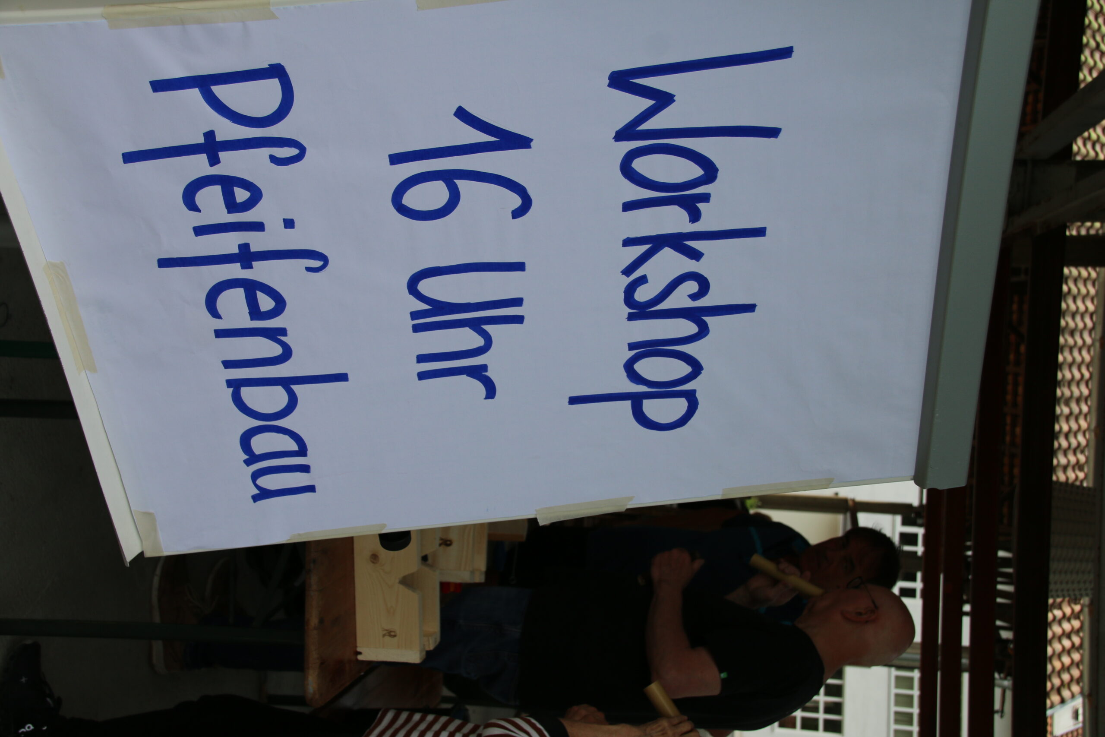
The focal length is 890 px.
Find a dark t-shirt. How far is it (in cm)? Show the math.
Position in the image: (704, 546)
Endpoints: (587, 546), (808, 546)
Size in pixels = 808 - 587 = 221 px
True size ≈ 57.5 cm
Distance = focal length × true size / size in pixels = 890 × 57.5 / 221 = 231.6 cm
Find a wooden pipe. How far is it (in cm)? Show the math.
Position in the image: (784, 577)
Endpoints: (750, 559), (820, 595)
Size in pixels = √((820 - 750)² + (595 - 559)²) = 79 px
True size ≈ 18.1 cm
Distance = focal length × true size / size in pixels = 890 × 18.1 / 79 = 203.9 cm
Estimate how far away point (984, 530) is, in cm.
217.0
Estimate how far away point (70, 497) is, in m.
2.065
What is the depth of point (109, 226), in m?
1.144
